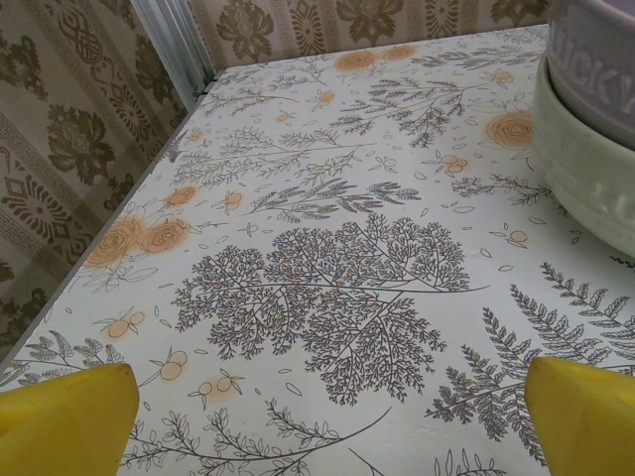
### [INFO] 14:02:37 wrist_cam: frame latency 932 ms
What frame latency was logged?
932 ms

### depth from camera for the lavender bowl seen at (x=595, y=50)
117 millimeters

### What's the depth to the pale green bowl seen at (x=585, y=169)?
138 millimeters

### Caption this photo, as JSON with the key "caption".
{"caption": "Stacked bowls on a table with a botanical print"}

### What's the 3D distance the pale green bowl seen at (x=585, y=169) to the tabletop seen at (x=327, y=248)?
124 millimeters

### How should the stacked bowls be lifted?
Grip the stack gently and keep it level so the upper bowl doesn't slide off.

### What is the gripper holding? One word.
Nothing

